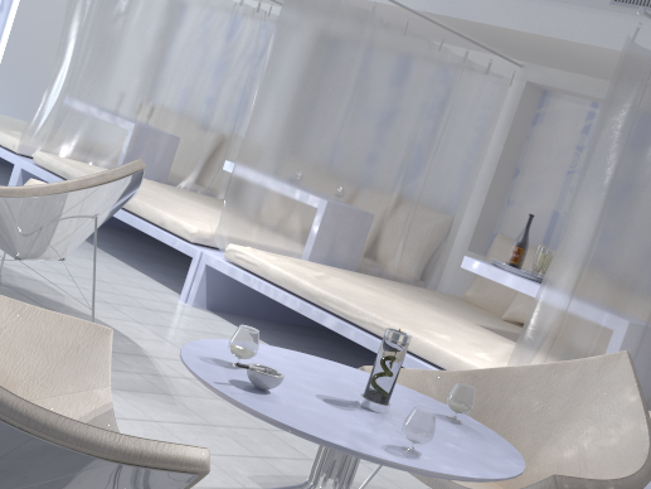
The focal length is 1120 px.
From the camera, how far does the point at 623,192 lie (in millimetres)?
4647

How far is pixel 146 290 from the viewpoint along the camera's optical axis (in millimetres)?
6142

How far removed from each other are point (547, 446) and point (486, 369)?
1.14ft

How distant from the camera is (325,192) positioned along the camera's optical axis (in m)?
6.59

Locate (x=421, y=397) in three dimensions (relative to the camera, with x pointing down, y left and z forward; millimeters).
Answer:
(395, -247, 2864)

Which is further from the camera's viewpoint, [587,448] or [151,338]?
[151,338]

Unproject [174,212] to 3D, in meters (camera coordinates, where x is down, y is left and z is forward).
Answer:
(-0.19, 0.88, 6.62)

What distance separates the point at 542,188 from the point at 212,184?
9.12 feet

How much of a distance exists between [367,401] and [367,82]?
13.7 ft

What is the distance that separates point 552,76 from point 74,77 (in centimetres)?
324

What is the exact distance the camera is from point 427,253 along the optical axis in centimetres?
730

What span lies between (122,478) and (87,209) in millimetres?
2768

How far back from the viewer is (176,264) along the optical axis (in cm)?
744

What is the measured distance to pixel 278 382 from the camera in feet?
7.77

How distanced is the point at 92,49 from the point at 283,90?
88.0 inches

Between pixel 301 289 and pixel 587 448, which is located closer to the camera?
pixel 587 448

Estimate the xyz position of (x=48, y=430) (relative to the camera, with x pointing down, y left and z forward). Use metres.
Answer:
(0.31, 0.47, 1.91)

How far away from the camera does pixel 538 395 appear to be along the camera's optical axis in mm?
3558

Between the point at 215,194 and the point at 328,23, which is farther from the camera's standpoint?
the point at 215,194

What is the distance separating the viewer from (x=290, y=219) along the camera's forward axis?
6472mm

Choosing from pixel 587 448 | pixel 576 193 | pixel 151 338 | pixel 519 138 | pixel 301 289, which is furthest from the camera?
pixel 519 138

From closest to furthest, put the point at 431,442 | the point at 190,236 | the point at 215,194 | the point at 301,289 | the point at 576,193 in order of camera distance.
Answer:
the point at 431,442 → the point at 576,193 → the point at 301,289 → the point at 190,236 → the point at 215,194

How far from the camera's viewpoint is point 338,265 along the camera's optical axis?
6.80 meters
